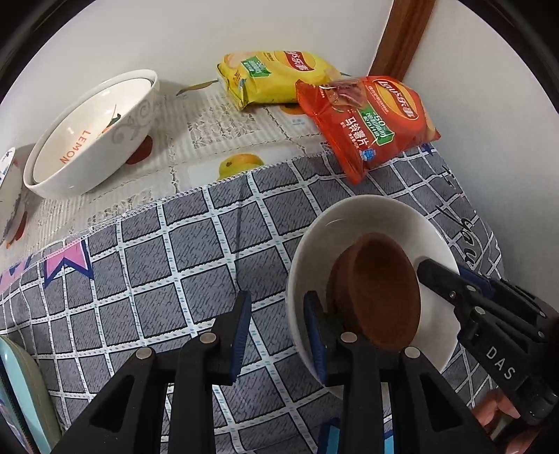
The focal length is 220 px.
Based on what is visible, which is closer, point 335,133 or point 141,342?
point 141,342

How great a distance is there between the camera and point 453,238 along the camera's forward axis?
0.173 m

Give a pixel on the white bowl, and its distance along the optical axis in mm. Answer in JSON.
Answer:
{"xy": [349, 224], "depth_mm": 124}

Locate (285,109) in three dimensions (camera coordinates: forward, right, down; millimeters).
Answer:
(236, 11, -170)

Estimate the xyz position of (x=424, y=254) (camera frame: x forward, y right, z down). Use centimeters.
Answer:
(12.5, 10.4, 0.8)

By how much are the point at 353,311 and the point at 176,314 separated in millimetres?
117

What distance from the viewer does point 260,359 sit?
131 mm

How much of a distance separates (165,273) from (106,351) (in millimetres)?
88

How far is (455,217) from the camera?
0.189 meters

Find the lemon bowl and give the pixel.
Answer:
(94,133)

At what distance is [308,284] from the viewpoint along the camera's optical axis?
0.362ft

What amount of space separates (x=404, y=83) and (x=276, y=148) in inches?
15.93

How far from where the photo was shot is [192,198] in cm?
16.5

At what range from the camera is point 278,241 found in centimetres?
16.3

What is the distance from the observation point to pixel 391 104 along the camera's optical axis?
6.93 inches

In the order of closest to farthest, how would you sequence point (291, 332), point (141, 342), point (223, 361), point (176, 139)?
1. point (223, 361)
2. point (291, 332)
3. point (141, 342)
4. point (176, 139)

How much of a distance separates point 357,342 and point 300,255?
0.158 ft

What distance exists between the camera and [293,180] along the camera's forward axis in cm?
18.2

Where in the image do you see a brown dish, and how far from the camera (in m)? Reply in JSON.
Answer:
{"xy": [381, 290], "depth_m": 0.110}

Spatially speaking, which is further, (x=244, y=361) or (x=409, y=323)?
(x=244, y=361)

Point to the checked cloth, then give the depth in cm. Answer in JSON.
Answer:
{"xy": [157, 265], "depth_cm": 14.6}
